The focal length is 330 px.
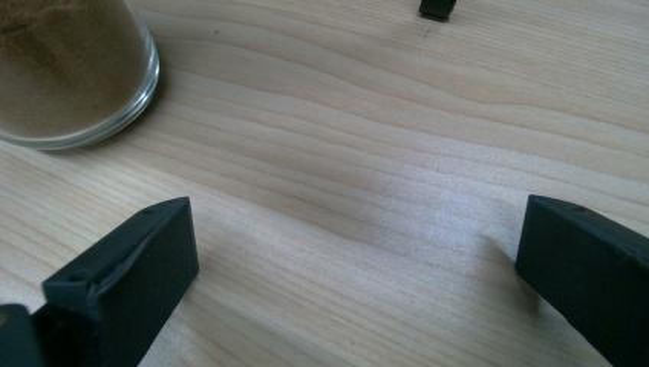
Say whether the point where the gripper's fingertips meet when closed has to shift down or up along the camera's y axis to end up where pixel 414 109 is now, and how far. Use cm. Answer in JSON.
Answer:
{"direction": "up", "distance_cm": 4.2}

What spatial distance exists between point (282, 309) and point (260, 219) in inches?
1.42

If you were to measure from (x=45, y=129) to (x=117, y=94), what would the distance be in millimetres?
31

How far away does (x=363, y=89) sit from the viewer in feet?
0.546

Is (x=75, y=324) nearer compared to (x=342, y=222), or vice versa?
(x=75, y=324)

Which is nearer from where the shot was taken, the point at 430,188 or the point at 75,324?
the point at 75,324

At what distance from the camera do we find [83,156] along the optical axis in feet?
0.487

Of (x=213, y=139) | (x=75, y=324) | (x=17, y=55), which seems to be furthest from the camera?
(x=213, y=139)

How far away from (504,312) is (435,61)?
0.408 ft

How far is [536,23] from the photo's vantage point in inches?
7.53

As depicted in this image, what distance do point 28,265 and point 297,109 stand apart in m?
0.126

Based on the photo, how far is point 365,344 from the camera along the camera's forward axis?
4.55 inches

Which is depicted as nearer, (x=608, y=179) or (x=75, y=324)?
(x=75, y=324)

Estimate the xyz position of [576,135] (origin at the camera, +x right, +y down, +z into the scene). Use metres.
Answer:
(0.119, -0.023, 0.156)

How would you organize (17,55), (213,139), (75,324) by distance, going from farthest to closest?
(213,139) → (17,55) → (75,324)

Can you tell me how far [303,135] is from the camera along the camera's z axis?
15.3 centimetres

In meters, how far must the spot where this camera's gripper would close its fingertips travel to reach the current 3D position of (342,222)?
0.024

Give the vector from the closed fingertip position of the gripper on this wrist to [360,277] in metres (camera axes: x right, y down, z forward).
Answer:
(0.005, 0.029, 0.013)

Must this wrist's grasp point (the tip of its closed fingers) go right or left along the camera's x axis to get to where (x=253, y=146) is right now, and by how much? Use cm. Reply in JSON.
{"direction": "left", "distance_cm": 4.1}

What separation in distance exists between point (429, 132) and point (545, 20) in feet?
0.373

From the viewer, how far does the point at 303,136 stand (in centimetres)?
15.3

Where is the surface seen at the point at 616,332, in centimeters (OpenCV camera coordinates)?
(5.9, 3.0, 6.7)

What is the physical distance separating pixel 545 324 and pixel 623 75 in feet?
0.472

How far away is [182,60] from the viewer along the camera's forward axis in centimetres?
17.6

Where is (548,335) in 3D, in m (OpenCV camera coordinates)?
(0.080, 0.054, 0.117)

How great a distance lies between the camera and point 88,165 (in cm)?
14.6

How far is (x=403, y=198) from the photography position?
0.457 feet
